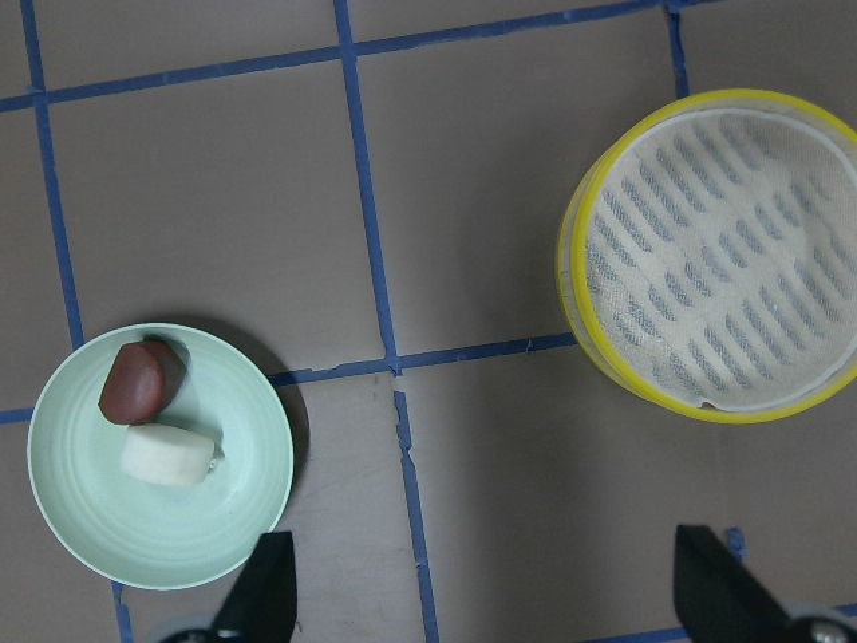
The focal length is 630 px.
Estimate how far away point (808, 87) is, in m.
0.455
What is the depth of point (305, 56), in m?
0.465
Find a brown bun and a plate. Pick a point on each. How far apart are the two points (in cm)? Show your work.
Brown bun: at (134, 381), depth ≈ 45.8 cm
Plate: at (160, 529), depth ≈ 49.6 cm
Gap across the image ≈ 12.2 cm
Depth gap = 49.6 − 45.8 = 3.8 cm
Distance = √(gap across the image² + depth gap²) = √(12.2² + 3.8²) = 12.8 cm
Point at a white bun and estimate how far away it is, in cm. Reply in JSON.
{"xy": [168, 453], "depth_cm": 46.2}
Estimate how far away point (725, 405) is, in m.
0.435
